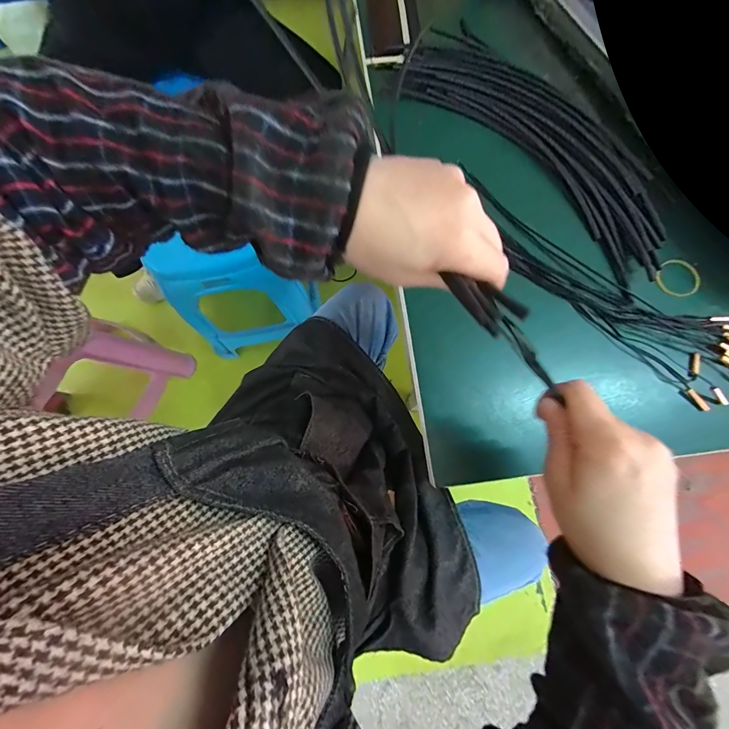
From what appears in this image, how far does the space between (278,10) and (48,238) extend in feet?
6.84

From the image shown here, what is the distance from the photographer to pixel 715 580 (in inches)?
36.88

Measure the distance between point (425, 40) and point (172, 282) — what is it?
63.7 cm

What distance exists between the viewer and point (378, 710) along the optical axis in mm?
903

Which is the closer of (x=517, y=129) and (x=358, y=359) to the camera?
(x=517, y=129)

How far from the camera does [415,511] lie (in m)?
0.49

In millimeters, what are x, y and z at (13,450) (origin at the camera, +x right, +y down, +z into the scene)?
(-157, 39, 147)

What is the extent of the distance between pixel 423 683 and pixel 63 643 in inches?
46.19

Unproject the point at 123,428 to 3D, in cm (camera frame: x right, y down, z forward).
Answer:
(-14.3, 3.8, 19.5)

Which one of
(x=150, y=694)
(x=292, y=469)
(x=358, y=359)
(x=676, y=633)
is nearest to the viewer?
(x=150, y=694)

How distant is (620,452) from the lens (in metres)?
0.18

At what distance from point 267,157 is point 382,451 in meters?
0.47

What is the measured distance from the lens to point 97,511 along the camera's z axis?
0.515ft

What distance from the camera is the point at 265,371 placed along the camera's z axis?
20.99 inches

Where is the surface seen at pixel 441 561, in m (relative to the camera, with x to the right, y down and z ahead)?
(0.111, 0.282, 0.470)

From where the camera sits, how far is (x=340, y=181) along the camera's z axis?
6.31 inches

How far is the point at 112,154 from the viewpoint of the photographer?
167 mm

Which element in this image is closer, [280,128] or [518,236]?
[280,128]

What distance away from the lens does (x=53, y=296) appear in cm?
18.5

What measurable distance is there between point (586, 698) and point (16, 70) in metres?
0.44

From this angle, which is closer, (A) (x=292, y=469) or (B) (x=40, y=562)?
(B) (x=40, y=562)

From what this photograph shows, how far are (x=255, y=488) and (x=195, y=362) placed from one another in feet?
3.26

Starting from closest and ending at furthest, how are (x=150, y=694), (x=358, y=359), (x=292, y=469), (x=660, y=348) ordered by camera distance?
(x=150, y=694)
(x=292, y=469)
(x=660, y=348)
(x=358, y=359)
